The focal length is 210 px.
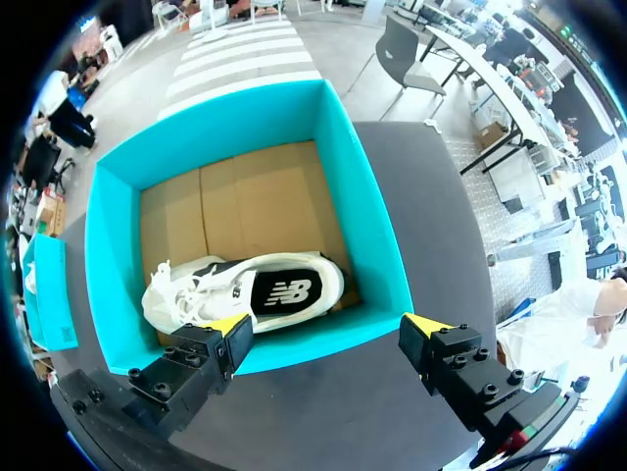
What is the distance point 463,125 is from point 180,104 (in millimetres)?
2705

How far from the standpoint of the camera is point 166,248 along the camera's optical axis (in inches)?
10.45

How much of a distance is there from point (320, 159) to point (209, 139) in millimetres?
186

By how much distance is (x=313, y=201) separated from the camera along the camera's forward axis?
0.317m

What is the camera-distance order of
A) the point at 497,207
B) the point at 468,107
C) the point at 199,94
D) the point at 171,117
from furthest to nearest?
the point at 468,107 → the point at 497,207 → the point at 199,94 → the point at 171,117

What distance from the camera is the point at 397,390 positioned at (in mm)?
284

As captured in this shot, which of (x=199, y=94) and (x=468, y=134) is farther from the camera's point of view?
(x=468, y=134)

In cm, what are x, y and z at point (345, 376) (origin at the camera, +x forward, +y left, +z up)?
(27.8, -2.9, -21.5)

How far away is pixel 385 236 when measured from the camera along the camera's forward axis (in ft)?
0.608

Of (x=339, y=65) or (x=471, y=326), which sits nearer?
(x=471, y=326)

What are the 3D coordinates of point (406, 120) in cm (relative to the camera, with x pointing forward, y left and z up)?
(139.1, -64.4, 99.0)

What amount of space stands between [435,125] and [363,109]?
1188 millimetres

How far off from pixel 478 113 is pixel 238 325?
9.624 feet

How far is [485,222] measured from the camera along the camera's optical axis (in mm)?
1329

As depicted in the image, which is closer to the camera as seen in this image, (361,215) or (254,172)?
(361,215)

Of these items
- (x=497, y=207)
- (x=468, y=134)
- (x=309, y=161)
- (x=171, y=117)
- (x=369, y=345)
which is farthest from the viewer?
(x=468, y=134)

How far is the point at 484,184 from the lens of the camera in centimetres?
140.8

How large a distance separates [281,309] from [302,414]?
20.8cm

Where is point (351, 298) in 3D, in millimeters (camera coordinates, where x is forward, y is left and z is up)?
(298, -36, -85)

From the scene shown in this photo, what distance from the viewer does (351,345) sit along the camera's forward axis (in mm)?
158

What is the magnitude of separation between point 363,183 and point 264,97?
172 millimetres

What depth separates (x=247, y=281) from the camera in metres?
0.183

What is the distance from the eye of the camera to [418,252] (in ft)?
1.110
